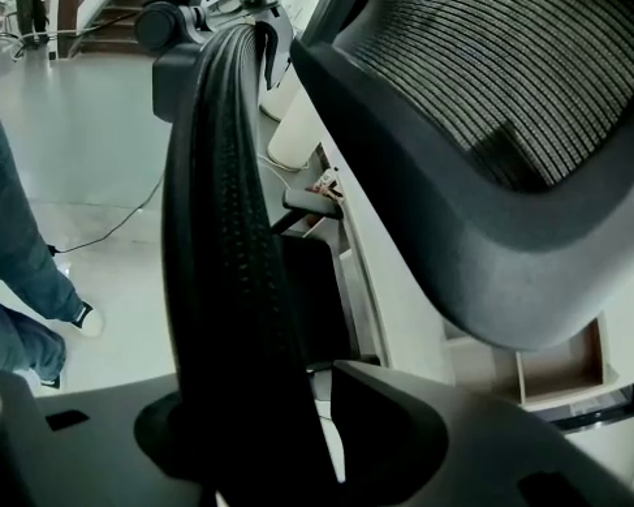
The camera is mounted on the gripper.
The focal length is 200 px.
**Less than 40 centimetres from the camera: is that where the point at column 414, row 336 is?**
No

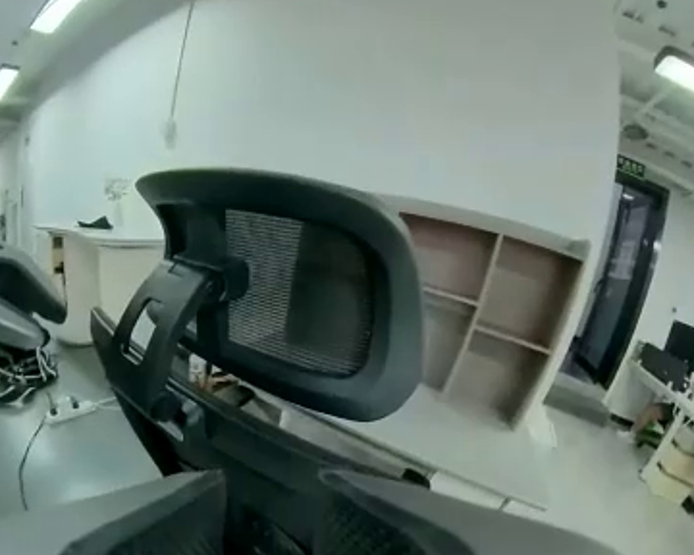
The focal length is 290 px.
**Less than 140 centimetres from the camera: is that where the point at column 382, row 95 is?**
Yes

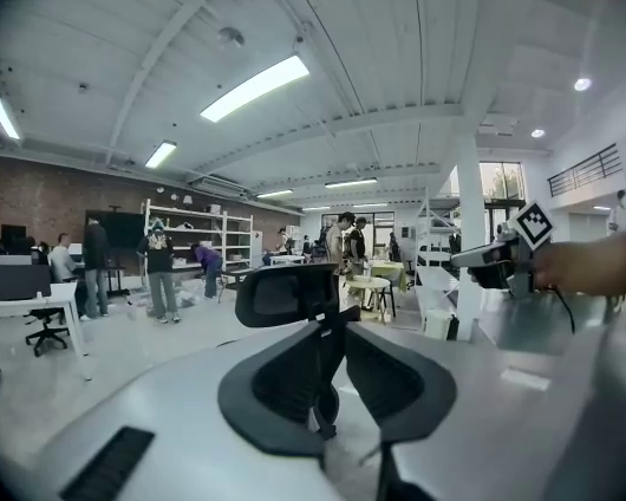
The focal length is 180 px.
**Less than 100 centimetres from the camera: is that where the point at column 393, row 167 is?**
No

